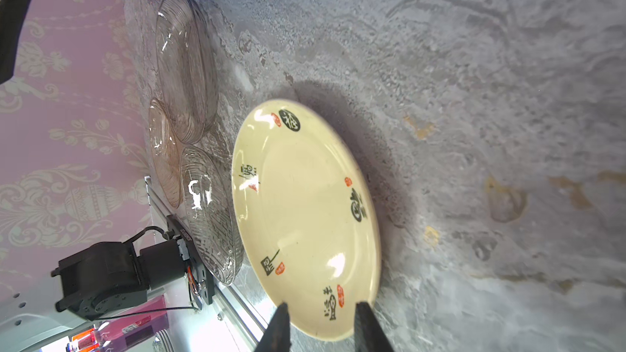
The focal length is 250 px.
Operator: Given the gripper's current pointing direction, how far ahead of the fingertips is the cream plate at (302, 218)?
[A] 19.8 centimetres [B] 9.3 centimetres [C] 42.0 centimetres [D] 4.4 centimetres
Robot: B
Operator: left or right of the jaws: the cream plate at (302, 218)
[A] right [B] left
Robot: B
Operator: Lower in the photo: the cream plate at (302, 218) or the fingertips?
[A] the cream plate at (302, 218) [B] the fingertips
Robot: B
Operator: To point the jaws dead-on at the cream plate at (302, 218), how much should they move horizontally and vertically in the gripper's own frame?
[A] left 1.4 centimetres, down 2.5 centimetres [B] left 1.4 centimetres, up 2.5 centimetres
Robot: A
